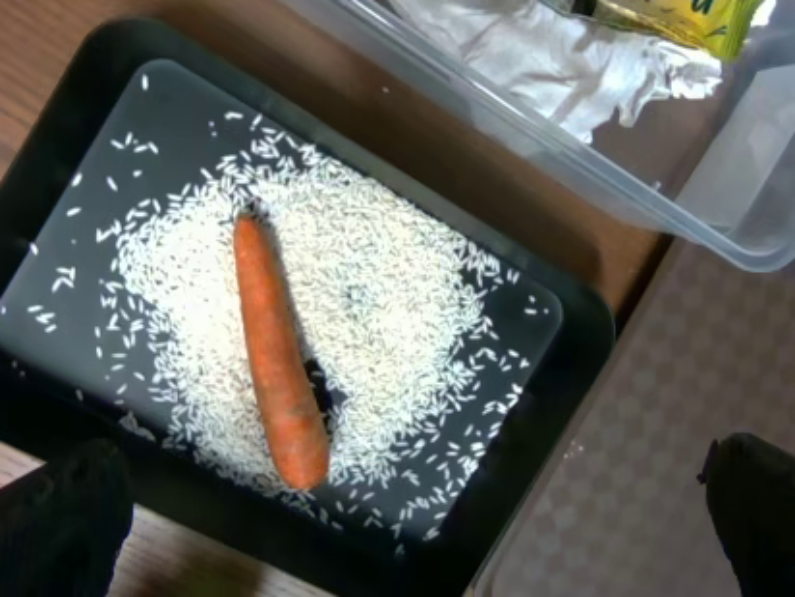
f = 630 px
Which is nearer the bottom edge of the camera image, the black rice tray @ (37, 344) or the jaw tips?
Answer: The jaw tips are closer to the bottom edge than the black rice tray @ (37, 344).
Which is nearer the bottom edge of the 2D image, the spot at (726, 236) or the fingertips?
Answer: The fingertips are nearer the bottom of the 2D image than the spot at (726, 236).
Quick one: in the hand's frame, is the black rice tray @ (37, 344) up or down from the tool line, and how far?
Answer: You'd move 3.9 inches down.
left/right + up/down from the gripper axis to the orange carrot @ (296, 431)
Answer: It's 2.1 inches to the left and 5.2 inches down.
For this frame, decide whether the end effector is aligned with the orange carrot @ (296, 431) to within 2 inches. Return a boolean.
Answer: False
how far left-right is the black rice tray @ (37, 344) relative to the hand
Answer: Approximately 7.0 inches to the left.
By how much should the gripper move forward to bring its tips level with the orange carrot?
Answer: 6.1 inches ahead.
